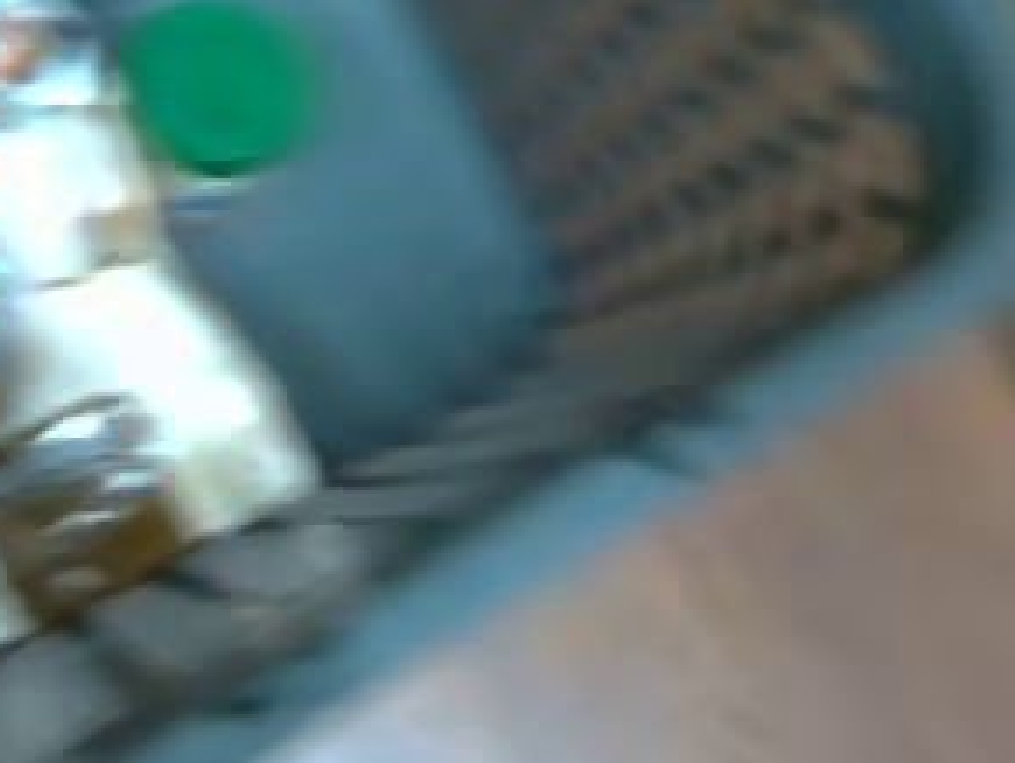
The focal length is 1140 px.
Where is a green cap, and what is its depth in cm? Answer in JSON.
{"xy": [211, 75], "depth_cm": 41.8}
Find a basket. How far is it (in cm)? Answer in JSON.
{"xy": [967, 8], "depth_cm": 31.8}
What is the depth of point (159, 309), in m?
0.410
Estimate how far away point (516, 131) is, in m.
0.513
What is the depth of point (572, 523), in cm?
24.2
